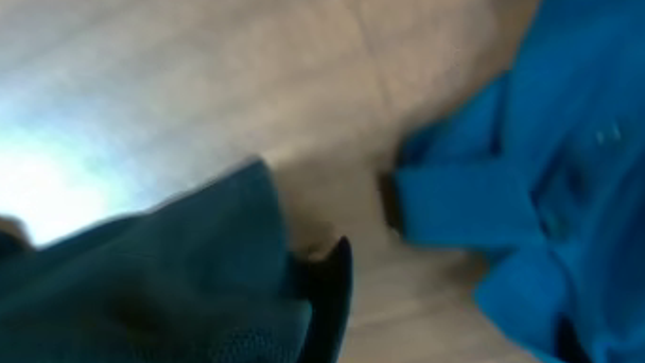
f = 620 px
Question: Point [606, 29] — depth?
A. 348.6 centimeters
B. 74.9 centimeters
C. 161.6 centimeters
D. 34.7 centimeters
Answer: D.

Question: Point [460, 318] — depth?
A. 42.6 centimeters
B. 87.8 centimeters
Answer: A.

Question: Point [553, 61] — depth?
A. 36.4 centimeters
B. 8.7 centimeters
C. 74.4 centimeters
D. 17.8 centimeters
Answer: A.

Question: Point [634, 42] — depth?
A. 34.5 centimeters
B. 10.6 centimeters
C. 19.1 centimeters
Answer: A.

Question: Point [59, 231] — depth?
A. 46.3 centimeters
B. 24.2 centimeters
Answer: A.

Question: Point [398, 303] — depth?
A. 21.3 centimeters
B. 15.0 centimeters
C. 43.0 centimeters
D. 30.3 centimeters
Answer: C.

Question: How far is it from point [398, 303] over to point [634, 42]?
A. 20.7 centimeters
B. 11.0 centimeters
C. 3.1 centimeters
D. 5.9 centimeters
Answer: A.

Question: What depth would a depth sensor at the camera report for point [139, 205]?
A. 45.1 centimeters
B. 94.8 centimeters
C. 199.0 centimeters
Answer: A.

